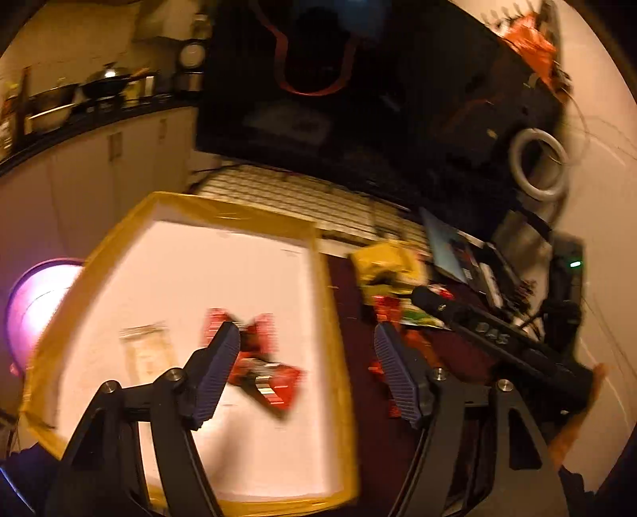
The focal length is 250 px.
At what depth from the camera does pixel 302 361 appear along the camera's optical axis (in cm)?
20.3

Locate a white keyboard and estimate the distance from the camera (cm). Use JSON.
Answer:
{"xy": [303, 199], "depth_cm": 38.9}

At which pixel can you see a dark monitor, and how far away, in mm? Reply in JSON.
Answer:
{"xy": [358, 100], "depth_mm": 338}

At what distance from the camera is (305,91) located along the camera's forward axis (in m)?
0.26

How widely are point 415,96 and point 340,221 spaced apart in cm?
25.9

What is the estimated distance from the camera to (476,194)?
1.382 feet

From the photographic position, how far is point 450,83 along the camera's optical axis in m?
0.28

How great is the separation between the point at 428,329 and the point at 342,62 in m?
0.40

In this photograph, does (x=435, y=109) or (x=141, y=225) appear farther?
(x=435, y=109)

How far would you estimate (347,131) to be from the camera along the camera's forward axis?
0.38 m

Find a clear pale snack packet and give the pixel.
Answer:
[145,350]

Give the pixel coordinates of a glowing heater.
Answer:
(36, 302)

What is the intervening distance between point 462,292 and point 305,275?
28.0cm

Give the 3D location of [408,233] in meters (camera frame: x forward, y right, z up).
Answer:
(0.420, 0.185, 0.051)

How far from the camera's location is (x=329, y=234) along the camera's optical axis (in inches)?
14.24

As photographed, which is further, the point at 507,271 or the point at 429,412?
the point at 507,271

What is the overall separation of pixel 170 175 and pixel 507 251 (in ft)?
5.67

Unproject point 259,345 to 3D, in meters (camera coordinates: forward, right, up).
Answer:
(0.187, -0.039, -0.068)

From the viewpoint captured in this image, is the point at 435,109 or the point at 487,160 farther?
the point at 487,160

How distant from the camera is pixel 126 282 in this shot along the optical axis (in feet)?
0.66

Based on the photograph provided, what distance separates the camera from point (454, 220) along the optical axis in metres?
0.48
